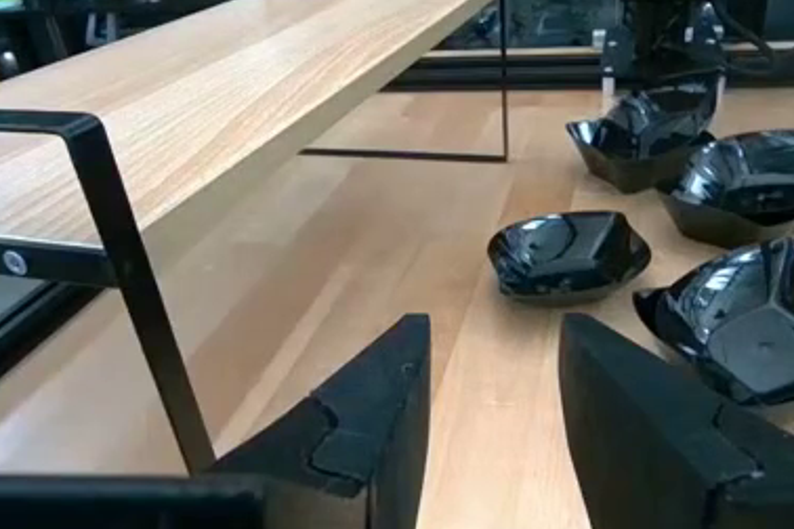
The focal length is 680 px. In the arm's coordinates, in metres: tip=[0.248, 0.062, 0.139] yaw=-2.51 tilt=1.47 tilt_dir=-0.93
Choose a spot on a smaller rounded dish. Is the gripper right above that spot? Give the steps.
Smaller rounded dish: at (563, 255)
Going straight down, the gripper lands: below the image
Gap right in the image ≈ 0.051 m
Gap up in the image ≈ 0.246 m
Image right, in the arm's axes = (cos(yaw), sin(yaw)) = (cos(-2.51), sin(-2.51)) = (-0.807, -0.590)
Image up, in the arm's axes = (-sin(yaw), cos(yaw)) = (0.590, -0.807)
Move = gap right × image right + gap up × image up = 0.051 × (-0.807, -0.590) + 0.246 × (0.590, -0.807) = (0.104, -0.229) m
Goal = tip + move = (0.248, 0.062) + (0.104, -0.229) = (0.352, -0.167) m
Distance to move = √(0.104² + (-0.229)²) = 0.252 m
Lined up (within 0.02 m)? 0.252 ≥ 0.02, so no
